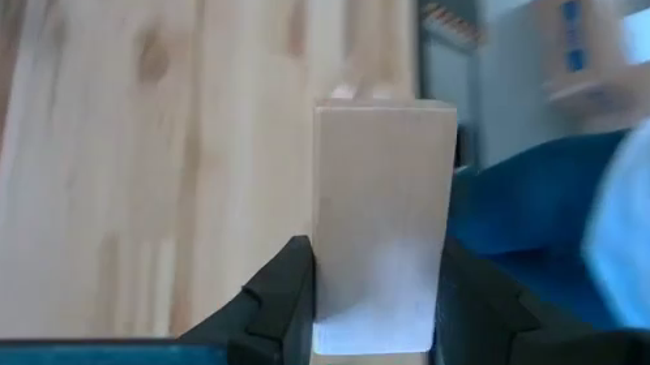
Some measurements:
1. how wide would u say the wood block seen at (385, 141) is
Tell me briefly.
The wood block seen at (385, 141): about 3.0 centimeters.
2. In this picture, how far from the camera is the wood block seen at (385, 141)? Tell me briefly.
About 9.3 centimeters.
